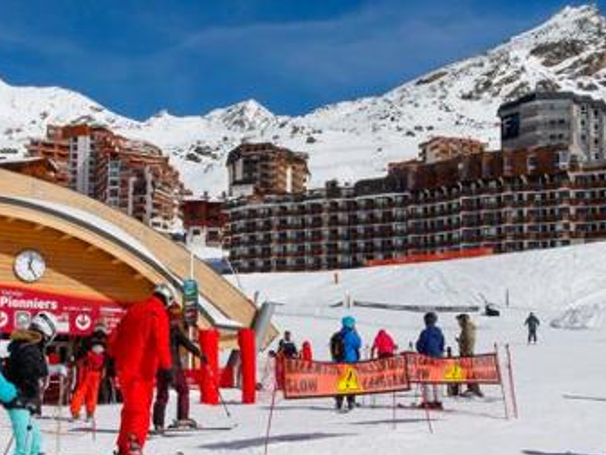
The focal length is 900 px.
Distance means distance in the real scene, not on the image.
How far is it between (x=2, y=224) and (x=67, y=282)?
2.29 meters

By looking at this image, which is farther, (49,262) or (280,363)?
(49,262)

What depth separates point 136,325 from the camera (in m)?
9.22

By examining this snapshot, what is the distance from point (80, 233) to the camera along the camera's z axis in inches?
920

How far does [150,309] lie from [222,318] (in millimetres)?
17396

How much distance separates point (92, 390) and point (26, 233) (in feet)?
30.9

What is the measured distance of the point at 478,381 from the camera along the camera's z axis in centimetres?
1411

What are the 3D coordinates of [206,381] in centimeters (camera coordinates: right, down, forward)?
(-194, 310, 1788)

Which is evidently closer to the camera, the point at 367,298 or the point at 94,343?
the point at 94,343

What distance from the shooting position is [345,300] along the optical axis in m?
65.0

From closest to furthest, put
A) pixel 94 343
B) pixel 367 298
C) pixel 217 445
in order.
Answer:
pixel 217 445 → pixel 94 343 → pixel 367 298

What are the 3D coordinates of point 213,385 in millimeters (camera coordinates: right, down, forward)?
(-1796, 3172, 17880)

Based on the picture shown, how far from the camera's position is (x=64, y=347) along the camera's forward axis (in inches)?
923

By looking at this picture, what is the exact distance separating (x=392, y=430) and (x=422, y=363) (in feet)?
6.41

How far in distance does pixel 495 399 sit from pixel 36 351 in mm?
10696

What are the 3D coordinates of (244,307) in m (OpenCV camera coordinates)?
(-1.83, 2.50, 27.85)

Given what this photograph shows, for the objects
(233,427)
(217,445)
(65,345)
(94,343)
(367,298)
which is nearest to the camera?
(217,445)

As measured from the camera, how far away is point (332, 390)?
12.4m

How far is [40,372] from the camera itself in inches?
310

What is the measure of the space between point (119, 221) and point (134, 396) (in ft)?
57.9

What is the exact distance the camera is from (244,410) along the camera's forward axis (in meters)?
16.4

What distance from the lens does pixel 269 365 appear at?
24.7m

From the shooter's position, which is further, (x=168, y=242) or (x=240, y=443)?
(x=168, y=242)
